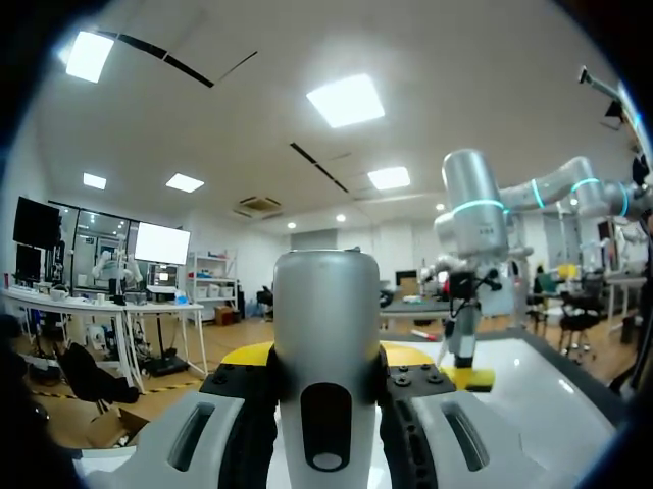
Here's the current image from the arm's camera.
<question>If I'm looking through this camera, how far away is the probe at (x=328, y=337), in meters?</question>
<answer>About 0.07 metres</answer>
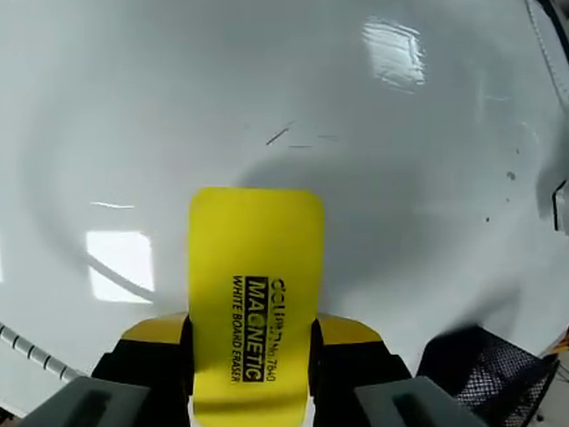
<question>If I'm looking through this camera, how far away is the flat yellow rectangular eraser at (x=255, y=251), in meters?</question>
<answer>About 0.09 metres</answer>
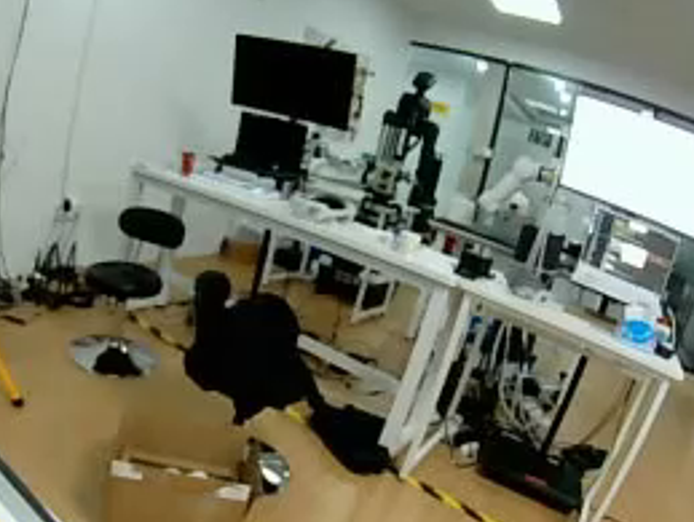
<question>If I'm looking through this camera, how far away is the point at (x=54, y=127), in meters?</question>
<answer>About 2.56 metres</answer>
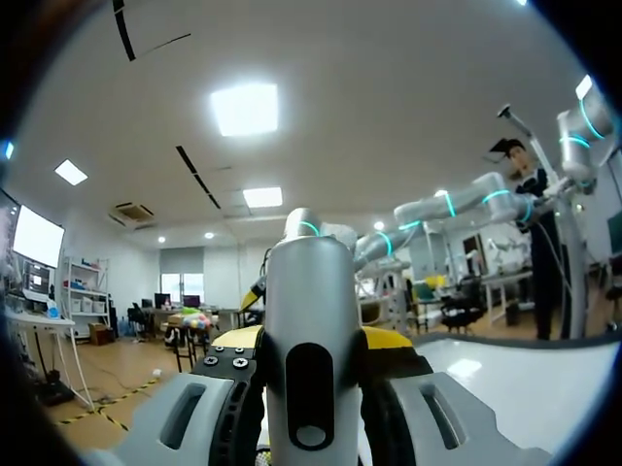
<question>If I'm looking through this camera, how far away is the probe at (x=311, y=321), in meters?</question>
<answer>About 0.08 metres</answer>
